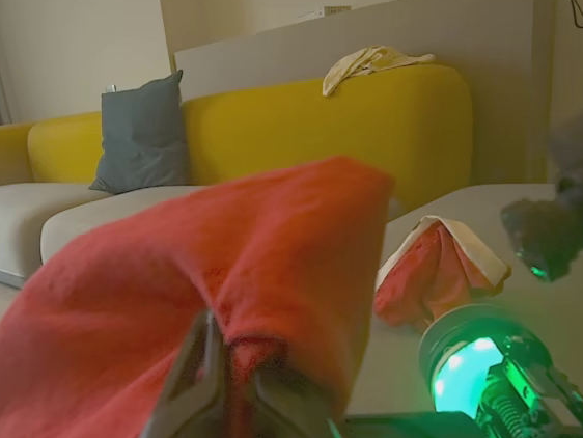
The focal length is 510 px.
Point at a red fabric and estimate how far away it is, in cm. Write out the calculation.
Position in the image: (434, 279)
Endpoints: (392, 325), (466, 255)
Size in pixels = sqrt((466 - 392)^2 + (325 - 255)^2) = 102 px
Real size: about 10.9 cm
Distance = focal length * real size / size in pixels = 510 * 10.9 / 102 = 54.5 cm
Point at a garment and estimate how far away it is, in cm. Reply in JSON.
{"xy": [373, 59], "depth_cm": 147.9}
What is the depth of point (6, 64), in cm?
326.1
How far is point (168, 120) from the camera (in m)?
1.88
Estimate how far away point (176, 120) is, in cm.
188.5
